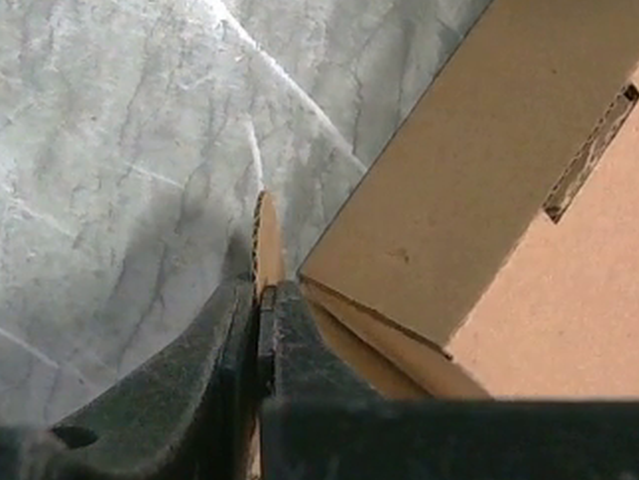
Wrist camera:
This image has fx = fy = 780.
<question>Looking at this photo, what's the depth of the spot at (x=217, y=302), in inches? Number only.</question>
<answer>5.2</answer>
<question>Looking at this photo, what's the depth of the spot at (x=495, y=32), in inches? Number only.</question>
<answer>7.0</answer>
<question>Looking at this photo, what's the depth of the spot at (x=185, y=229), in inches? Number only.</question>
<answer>6.4</answer>
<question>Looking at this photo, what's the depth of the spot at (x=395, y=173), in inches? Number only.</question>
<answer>6.8</answer>
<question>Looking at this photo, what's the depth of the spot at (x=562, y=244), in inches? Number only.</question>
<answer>5.7</answer>
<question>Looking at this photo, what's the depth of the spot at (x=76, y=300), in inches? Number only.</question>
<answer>6.0</answer>
